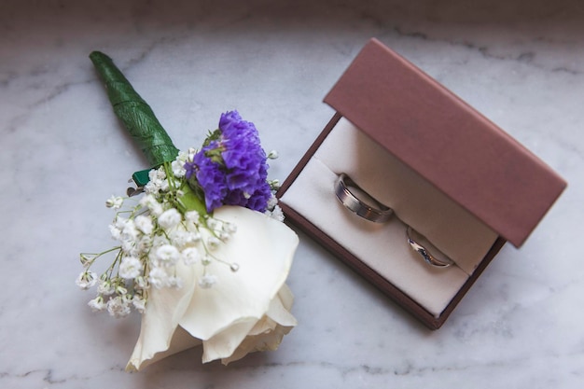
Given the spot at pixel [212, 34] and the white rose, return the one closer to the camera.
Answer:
I'd say the white rose.
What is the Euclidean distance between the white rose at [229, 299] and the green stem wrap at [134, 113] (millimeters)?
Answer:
Somewhere around 77mm.
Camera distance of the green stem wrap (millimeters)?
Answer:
Somewhere near 325mm.
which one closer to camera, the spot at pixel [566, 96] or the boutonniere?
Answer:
The boutonniere, it seems.
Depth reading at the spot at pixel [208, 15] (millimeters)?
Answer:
Roughly 344mm from the viewpoint.
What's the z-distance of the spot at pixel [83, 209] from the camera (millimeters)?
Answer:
I'd estimate 337mm.
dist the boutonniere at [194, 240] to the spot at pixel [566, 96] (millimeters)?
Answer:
approx 143mm
